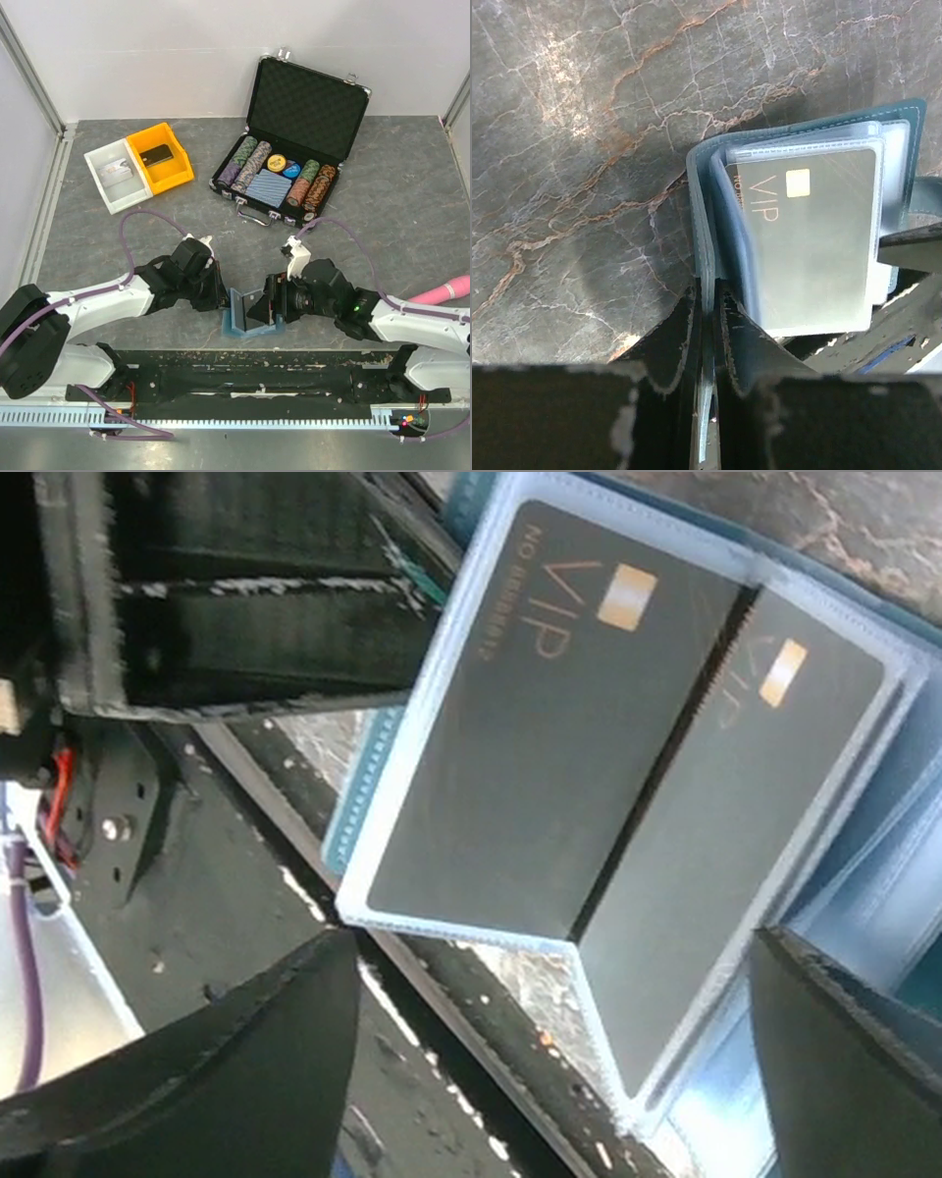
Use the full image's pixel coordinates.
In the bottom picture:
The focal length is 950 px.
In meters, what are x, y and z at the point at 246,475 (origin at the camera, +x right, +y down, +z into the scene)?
(-0.036, -0.057, 0.159)

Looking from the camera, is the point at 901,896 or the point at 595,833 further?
the point at 595,833

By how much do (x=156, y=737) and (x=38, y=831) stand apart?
0.370 ft

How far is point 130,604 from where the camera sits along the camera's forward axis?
0.159m

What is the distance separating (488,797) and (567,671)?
2.8 centimetres

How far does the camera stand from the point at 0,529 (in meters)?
0.146

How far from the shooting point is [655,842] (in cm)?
18.3

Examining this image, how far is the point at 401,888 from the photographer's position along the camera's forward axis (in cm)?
18.8

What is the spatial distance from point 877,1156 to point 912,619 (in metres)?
0.110

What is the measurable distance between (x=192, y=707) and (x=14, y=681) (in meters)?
0.031

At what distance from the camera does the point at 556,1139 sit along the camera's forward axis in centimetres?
24.1

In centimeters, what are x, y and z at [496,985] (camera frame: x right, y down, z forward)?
(0.8, 4.2, 25.1)

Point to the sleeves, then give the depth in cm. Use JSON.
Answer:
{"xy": [540, 747], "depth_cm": 17.7}

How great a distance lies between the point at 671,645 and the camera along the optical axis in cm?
17.1

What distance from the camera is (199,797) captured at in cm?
35.3

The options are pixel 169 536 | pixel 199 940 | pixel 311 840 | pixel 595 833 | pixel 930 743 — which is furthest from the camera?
pixel 199 940

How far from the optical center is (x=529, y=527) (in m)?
0.155

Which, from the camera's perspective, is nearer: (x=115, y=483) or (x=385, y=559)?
(x=115, y=483)
